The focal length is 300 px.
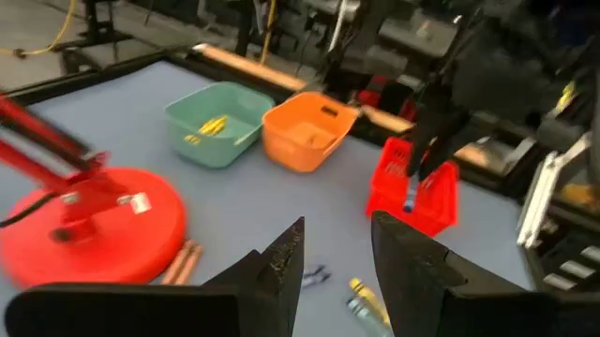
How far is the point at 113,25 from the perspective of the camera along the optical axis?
8.662 ft

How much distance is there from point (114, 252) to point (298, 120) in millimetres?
361

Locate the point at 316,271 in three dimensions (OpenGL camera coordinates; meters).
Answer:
(0.014, -0.106, -0.321)

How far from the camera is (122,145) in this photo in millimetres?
403

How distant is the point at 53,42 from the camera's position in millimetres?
2275

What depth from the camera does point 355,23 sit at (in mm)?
494

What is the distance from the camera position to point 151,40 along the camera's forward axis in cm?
283.0

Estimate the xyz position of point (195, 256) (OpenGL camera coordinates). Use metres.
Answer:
(-0.105, -0.084, -0.296)

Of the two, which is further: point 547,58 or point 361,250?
point 361,250

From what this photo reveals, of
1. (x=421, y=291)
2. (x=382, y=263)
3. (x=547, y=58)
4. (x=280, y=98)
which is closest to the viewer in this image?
(x=421, y=291)

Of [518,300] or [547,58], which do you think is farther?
[547,58]

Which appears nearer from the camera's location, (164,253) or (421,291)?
(421,291)

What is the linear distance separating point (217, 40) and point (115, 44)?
0.90 m

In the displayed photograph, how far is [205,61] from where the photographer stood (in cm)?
65.8

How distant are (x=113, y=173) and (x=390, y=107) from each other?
0.76 metres

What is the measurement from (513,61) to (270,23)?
2239 millimetres

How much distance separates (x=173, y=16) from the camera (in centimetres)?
316.3

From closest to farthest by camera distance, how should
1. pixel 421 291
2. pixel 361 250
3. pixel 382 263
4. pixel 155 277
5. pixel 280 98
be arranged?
1. pixel 421 291
2. pixel 382 263
3. pixel 155 277
4. pixel 361 250
5. pixel 280 98

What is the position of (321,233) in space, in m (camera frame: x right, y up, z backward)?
(0.022, -0.075, -0.369)

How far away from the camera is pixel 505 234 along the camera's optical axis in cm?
46.0

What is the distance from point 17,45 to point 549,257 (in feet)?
10.16

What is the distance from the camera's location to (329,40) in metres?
0.91

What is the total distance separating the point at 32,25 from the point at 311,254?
128.05 inches
